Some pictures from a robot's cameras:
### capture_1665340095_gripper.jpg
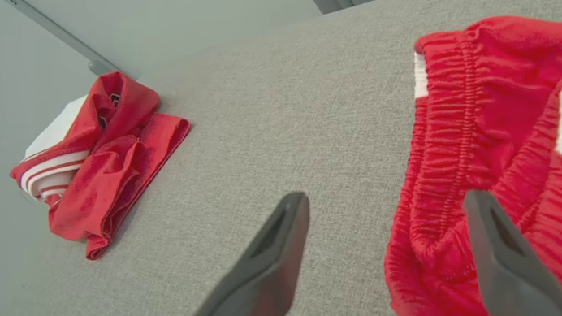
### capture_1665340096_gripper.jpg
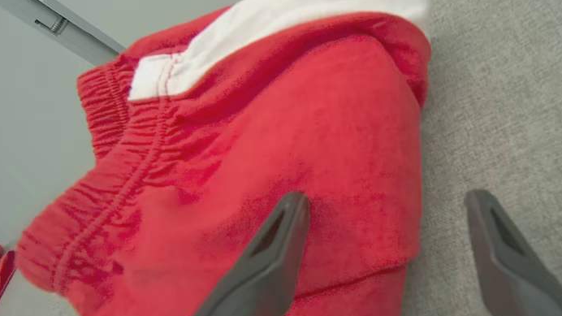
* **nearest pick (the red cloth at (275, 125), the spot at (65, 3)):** red cloth at (275, 125)
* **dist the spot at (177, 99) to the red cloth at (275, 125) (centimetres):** 4.5
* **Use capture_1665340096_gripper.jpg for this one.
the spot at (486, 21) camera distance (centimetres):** 14.0
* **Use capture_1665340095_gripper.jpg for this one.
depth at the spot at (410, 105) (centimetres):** 23.6
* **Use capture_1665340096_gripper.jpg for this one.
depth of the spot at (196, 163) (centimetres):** 14.2
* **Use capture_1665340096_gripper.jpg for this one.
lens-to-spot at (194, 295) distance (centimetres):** 11.6
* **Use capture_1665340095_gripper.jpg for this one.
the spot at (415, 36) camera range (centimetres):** 27.2
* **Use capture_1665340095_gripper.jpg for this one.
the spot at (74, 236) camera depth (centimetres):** 40.9
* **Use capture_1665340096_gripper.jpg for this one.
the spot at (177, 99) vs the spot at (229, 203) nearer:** spot at (229, 203)
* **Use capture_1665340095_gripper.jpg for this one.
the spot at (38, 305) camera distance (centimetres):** 43.5
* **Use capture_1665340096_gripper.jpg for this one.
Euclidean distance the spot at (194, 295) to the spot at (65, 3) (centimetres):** 66.5
